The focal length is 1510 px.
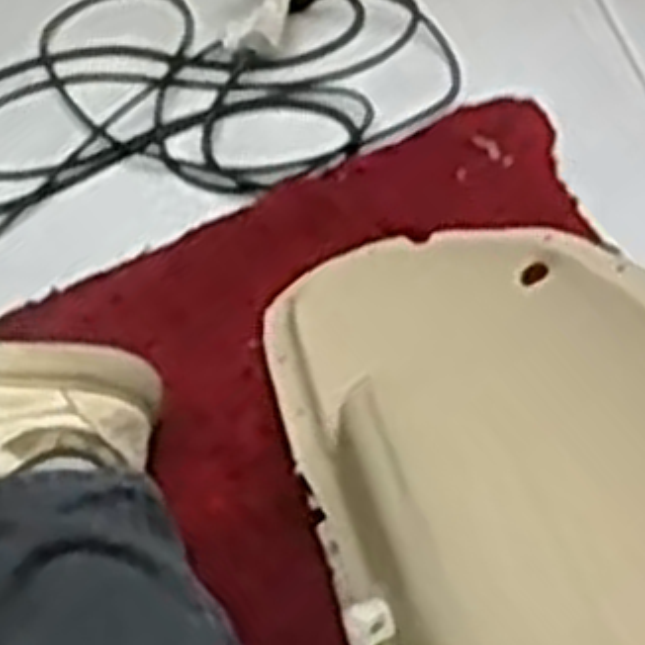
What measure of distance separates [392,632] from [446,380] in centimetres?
21.8

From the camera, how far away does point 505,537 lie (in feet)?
2.533

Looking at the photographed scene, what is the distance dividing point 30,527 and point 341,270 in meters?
0.342

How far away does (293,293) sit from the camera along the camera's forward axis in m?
1.094

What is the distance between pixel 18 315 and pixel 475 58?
0.496m

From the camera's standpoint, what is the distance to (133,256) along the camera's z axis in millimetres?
1196

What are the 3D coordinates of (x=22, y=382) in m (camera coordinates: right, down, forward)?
(-0.183, 0.037, 0.940)

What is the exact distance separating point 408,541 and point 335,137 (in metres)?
0.576

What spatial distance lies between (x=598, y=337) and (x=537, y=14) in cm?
58.0

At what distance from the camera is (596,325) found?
2.994ft

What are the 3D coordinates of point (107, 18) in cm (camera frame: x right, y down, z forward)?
(-20.6, -29.3, 147.6)

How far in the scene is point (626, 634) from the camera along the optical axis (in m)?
0.690

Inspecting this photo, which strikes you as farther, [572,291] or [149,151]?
[149,151]

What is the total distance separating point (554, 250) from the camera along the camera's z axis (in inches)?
39.30

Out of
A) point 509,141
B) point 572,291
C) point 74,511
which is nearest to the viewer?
point 74,511

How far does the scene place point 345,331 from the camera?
3.379ft

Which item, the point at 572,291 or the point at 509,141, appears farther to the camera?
the point at 509,141

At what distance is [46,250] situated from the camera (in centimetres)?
121.7

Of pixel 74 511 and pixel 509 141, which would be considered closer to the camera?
pixel 74 511

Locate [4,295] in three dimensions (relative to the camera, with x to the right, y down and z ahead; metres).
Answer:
(-0.243, -0.020, 1.177)

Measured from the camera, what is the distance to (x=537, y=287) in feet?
3.233

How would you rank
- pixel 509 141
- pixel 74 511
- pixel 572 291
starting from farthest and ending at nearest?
pixel 509 141 → pixel 572 291 → pixel 74 511

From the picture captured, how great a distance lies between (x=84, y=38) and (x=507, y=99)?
1.417ft
